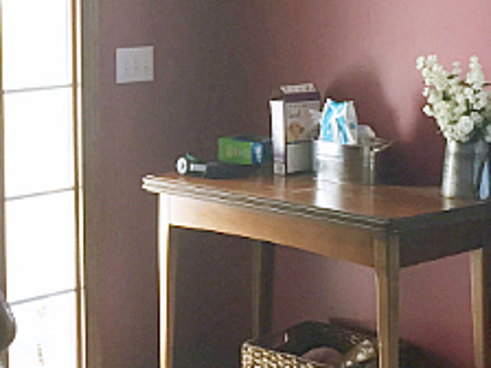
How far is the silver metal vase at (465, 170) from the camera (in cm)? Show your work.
Edge pixels: (465, 142), (465, 200)
Physical size ≈ 16.1 cm
Size in the image = 200 - 142 = 58 px
Focal length ≈ 1230 px
Depth = focal length * physical size / size in the image = 1230 * 16.1 / 58 = 341.4 cm
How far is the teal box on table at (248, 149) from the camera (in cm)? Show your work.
Edge pixels: (217, 151), (272, 151)
Physical size ≈ 17.7 cm
Size in the image = 272 - 217 = 55 px
Depth = focal length * physical size / size in the image = 1230 * 17.7 / 55 = 395.8 cm
